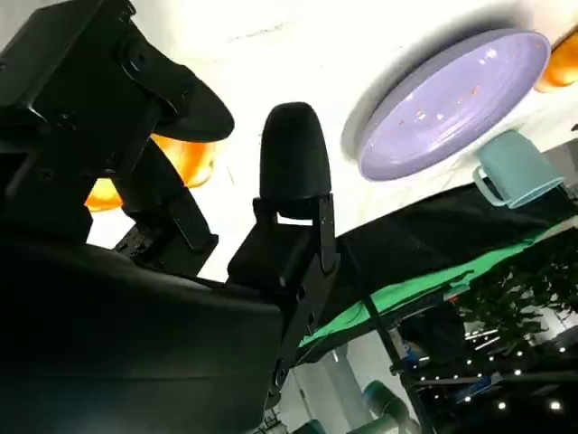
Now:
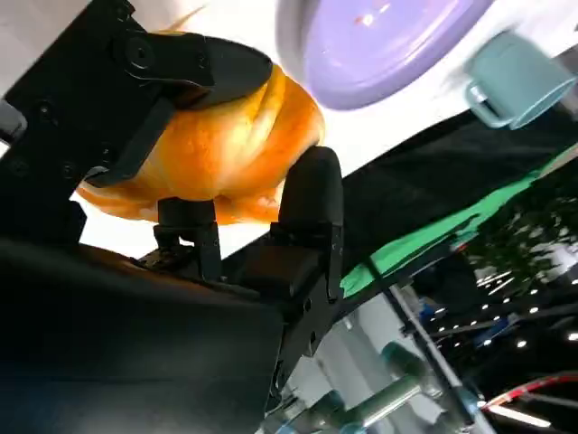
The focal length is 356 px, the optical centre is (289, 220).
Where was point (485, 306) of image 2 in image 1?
[469, 361]
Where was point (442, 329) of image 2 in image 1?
[423, 378]
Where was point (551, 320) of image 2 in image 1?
[534, 385]
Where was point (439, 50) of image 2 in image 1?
[458, 144]
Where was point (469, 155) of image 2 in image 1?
[470, 216]
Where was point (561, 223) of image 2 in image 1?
[552, 289]
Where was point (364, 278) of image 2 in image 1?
[362, 314]
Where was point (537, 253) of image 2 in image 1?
[526, 315]
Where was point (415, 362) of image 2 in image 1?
[397, 403]
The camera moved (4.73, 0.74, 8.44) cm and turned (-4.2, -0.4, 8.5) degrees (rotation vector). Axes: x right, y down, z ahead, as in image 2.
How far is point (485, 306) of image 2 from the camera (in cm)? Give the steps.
Match in image 1: (469, 361)
Lens distortion: small
Without the rotation = (469, 361) rotated by (4.2, 0.4, -8.5) degrees = (485, 305)
Disparity in y = 305 - 306 = -1 px, too small to triangulate
Depth ≈ 536.5 cm
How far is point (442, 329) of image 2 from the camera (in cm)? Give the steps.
Match in image 1: (423, 378)
Lens distortion: small
Without the rotation = (423, 378) rotated by (4.2, 0.4, -8.5) degrees = (442, 327)
Disparity in y = 327 - 329 = -2 px, too small to triangulate
Depth ≈ 563.8 cm
